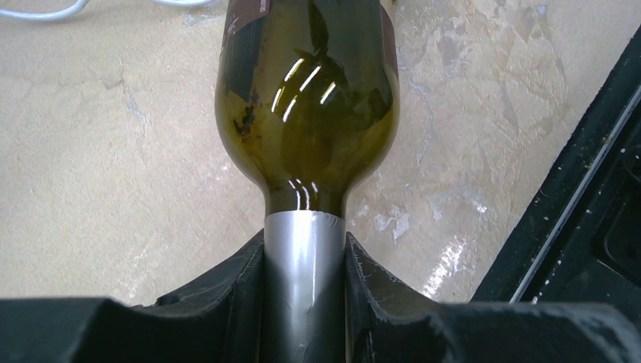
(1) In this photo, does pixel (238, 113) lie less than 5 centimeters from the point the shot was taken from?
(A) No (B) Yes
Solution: A
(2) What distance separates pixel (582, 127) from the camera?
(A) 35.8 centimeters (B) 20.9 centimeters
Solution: B
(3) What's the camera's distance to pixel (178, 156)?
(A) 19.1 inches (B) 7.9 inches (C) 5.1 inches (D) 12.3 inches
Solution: B
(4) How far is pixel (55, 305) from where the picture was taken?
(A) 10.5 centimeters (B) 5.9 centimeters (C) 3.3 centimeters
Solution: C
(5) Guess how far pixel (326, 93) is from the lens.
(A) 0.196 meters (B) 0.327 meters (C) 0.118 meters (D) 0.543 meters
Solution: C
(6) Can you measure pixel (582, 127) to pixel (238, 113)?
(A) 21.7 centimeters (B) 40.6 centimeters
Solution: A
